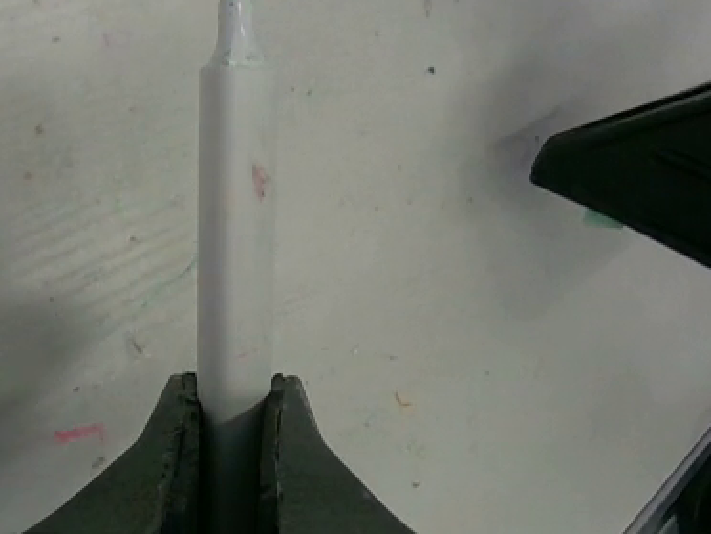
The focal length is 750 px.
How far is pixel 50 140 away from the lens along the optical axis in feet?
0.533

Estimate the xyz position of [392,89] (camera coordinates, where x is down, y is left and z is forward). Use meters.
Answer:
(-0.056, -0.011, 0.236)

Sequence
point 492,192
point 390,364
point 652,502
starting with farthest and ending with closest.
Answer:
point 652,502, point 492,192, point 390,364

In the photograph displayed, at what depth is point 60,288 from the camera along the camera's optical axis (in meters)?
0.167

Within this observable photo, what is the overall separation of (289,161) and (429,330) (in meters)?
0.084

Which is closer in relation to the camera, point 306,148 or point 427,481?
point 306,148

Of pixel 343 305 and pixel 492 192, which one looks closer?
pixel 343 305

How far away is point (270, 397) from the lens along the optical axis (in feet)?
0.403

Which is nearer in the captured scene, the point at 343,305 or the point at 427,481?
the point at 343,305

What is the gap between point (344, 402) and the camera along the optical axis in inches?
9.27

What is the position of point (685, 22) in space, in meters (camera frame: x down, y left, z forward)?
(-0.118, -0.158, 0.370)

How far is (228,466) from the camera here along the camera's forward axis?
4.65 inches

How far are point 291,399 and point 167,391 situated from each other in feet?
0.072

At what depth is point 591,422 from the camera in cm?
34.6

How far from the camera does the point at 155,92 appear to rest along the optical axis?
0.179 m

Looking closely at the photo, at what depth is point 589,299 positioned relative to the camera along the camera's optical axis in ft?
1.094

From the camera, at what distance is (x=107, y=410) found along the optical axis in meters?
0.178

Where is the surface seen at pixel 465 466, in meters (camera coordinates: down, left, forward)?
(0.074, -0.041, 0.282)

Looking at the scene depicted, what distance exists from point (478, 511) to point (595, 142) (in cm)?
14.7

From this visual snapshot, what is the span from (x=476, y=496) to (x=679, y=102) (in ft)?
0.519

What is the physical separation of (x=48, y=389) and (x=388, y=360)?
0.114m

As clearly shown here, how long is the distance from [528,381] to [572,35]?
5.48 inches

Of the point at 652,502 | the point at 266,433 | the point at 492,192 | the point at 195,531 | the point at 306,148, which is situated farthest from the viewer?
the point at 652,502
